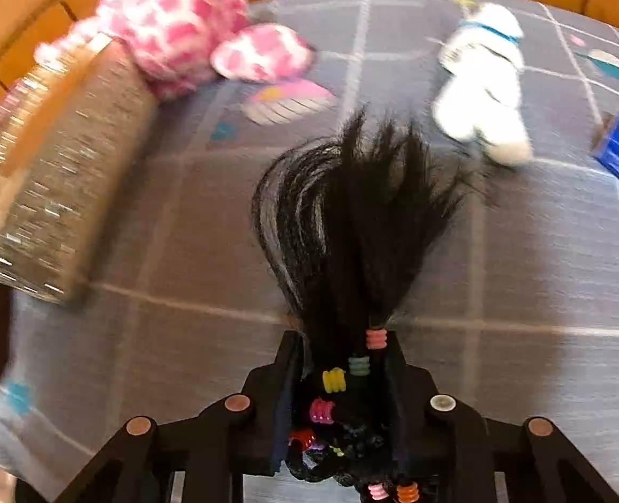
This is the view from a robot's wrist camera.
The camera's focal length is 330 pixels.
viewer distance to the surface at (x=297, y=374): 0.100 m
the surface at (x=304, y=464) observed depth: 0.091 m
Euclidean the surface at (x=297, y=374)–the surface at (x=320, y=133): 0.162 m
